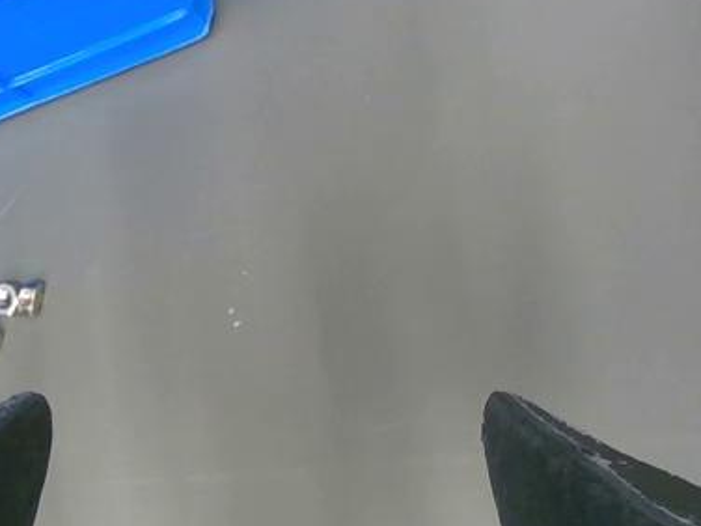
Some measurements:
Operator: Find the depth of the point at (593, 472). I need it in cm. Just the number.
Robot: 10.1
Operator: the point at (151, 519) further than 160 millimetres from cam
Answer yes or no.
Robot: Yes.
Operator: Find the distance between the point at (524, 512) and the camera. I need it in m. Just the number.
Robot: 0.125
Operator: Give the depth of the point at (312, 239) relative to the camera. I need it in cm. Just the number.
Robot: 26.4
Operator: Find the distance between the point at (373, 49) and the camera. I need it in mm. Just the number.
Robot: 265
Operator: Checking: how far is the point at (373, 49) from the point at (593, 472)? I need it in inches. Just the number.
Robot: 7.7
